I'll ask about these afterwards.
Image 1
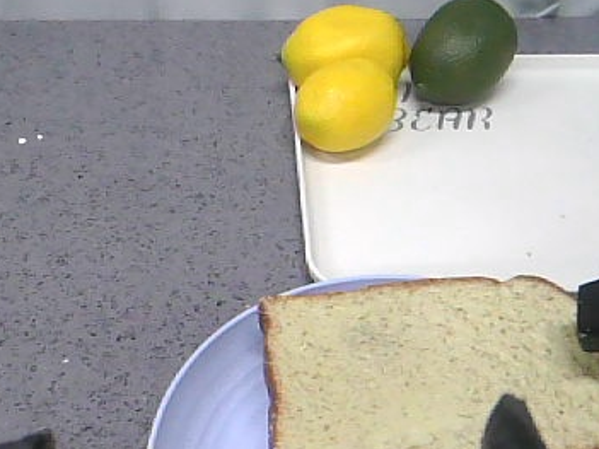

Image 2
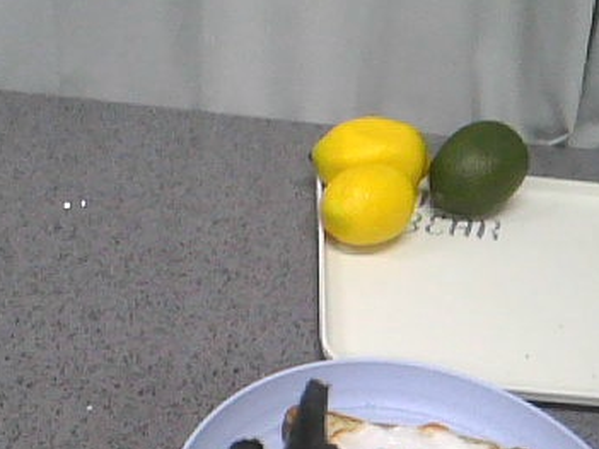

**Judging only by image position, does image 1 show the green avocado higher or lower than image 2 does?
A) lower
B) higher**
B

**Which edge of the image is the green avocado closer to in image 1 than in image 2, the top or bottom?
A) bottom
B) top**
B

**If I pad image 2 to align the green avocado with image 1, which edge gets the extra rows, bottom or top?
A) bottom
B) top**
A

